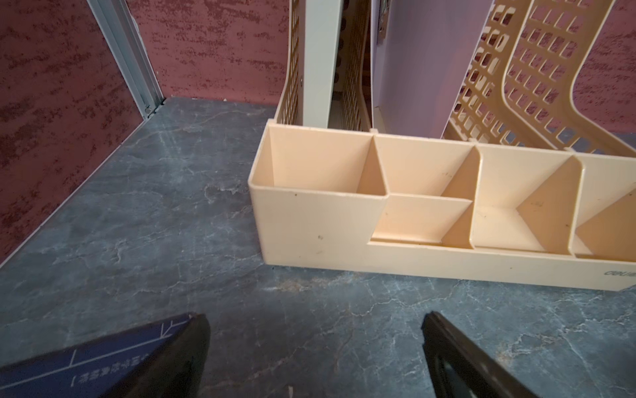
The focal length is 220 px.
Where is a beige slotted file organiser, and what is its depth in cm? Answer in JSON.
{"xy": [369, 202], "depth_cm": 13.3}
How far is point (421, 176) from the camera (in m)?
0.197
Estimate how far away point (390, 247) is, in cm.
16.6
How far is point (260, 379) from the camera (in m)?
0.144
